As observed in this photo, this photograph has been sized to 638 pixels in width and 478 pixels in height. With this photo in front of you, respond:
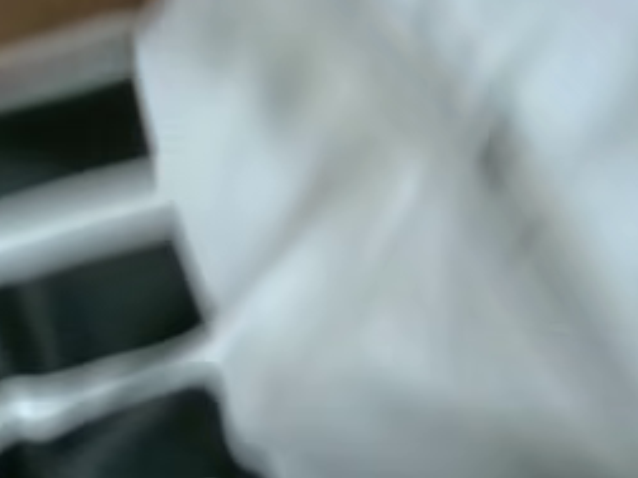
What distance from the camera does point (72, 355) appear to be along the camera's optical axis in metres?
0.167

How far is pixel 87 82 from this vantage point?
17.4 centimetres

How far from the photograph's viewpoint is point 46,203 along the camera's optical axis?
0.172m

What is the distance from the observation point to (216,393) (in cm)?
16.0

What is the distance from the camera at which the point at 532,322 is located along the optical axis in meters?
0.151

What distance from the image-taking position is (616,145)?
0.152 meters

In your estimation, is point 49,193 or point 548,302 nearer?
point 548,302

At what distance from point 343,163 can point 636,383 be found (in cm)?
6.8

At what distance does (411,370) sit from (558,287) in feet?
0.103

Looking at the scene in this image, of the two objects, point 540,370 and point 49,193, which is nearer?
point 540,370

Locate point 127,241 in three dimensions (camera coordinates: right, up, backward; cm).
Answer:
(-3.9, -0.1, -16.8)

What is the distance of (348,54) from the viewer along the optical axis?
0.164 meters

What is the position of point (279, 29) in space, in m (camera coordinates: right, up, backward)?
(-0.008, 0.042, -0.167)

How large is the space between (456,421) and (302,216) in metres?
0.049

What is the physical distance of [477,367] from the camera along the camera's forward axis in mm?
152

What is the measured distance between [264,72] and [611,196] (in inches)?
2.80

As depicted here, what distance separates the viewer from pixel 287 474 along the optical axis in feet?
0.511

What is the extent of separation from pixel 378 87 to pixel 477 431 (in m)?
0.068

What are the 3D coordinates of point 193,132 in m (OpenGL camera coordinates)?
(-0.025, 0.021, -0.168)
